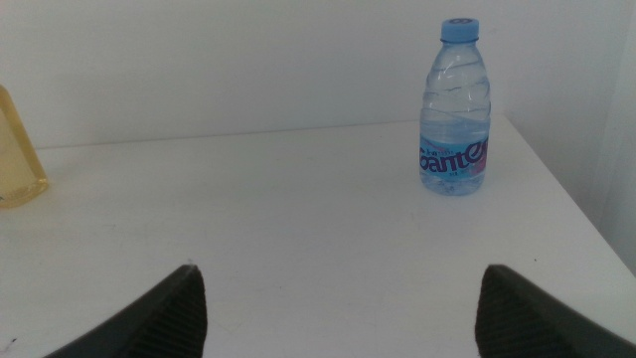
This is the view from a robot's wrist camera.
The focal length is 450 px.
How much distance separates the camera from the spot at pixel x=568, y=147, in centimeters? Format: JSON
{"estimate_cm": 63.1}
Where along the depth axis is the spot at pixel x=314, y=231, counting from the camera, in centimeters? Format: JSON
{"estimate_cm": 42.8}
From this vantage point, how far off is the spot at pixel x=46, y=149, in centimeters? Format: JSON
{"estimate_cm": 65.1}
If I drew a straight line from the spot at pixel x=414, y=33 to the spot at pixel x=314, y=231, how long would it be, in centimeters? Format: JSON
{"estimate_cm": 29.4}
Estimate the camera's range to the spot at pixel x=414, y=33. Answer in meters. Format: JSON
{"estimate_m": 0.561}
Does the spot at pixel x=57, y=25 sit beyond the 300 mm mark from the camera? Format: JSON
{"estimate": true}
